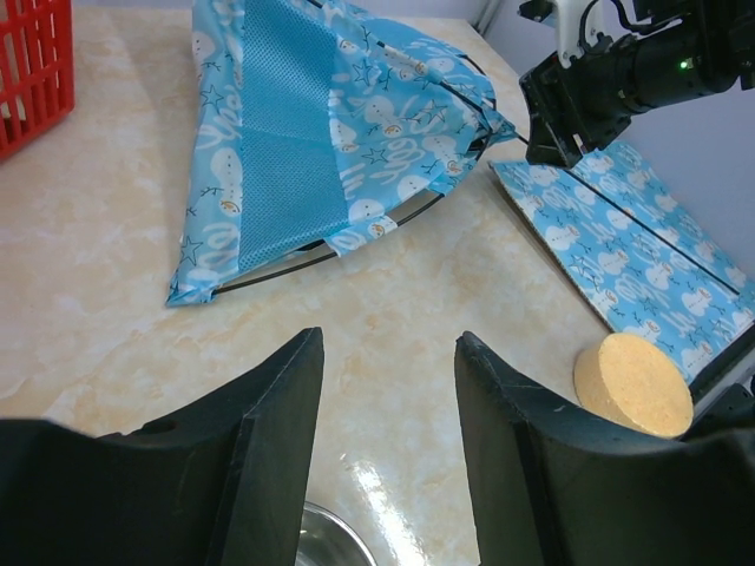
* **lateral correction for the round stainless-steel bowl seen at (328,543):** left by 0.04 m
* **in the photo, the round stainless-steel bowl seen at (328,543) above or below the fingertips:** below
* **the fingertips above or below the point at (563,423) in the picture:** above
